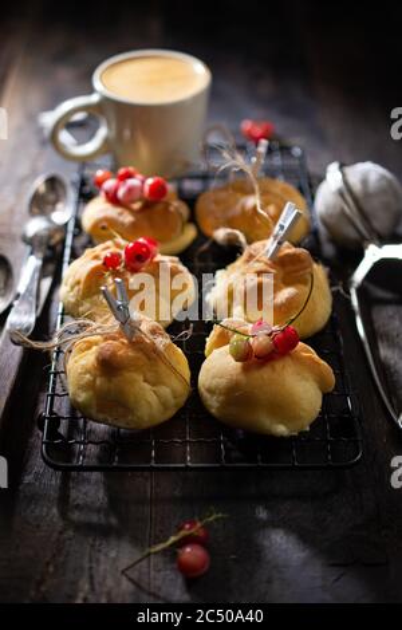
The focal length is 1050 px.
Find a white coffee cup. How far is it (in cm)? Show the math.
Location: (141, 113)
Opposite edges: (51, 140), (208, 93)
Apparent size = √((208 − 51)² + (140 − 93)²) = 164 px
Physical size ≈ 10.7 cm
Distance from the camera = focal length × physical size ÷ apparent size = 1050 × 10.7 ÷ 164 = 68.5 cm
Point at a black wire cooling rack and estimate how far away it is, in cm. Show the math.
Location: (193, 416)
Opposite edges: (59, 469), (316, 252)
Apparent size = √((316 − 59)² + (469 − 252)²) = 336 px
Physical size ≈ 17.4 cm
Distance from the camera = focal length × physical size ÷ apparent size = 1050 × 17.4 ÷ 336 = 54.4 cm
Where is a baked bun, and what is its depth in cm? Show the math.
Location: (98, 276)
Opposite edges: (62, 283), (194, 290)
Apparent size = √((194 − 62)² + (290 − 283)²) = 132 px
Physical size ≈ 7.5 cm
Distance from the camera = focal length × physical size ÷ apparent size = 1050 × 7.5 ÷ 132 = 59.7 cm
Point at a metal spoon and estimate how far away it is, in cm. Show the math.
Location: (39, 241)
Opposite edges: (16, 339), (56, 176)
Apparent size = √((56 − 16)² + (339 − 176)²) = 168 px
Physical size ≈ 10.5 cm
Distance from the camera = focal length × physical size ÷ apparent size = 1050 × 10.5 ÷ 168 = 65.6 cm
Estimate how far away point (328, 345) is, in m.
0.597
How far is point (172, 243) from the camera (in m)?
0.642
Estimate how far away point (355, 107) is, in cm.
82.3
